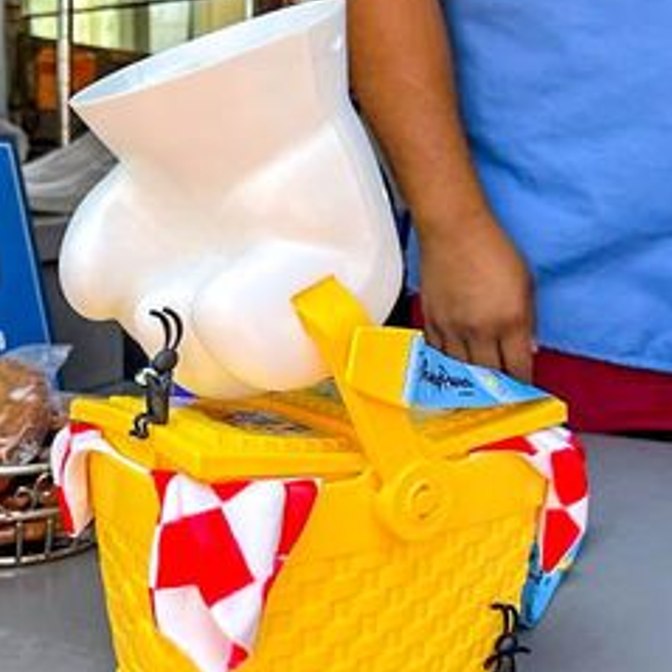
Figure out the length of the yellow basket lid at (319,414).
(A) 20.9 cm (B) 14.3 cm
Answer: (A) 20.9 cm
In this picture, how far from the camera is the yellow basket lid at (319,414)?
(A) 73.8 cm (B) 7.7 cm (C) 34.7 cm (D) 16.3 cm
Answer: (A) 73.8 cm
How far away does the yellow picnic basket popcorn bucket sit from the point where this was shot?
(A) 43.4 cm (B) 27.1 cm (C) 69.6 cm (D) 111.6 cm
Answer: (C) 69.6 cm
